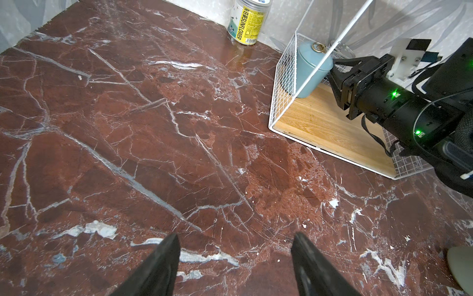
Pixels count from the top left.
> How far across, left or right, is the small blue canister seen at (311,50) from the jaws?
right: 13.8 cm
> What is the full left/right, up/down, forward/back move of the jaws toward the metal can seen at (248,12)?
right: 2.9 cm, up: 17.0 cm and forward: 38.7 cm
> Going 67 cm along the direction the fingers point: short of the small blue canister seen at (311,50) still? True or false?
false
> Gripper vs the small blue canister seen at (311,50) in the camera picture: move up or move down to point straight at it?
up
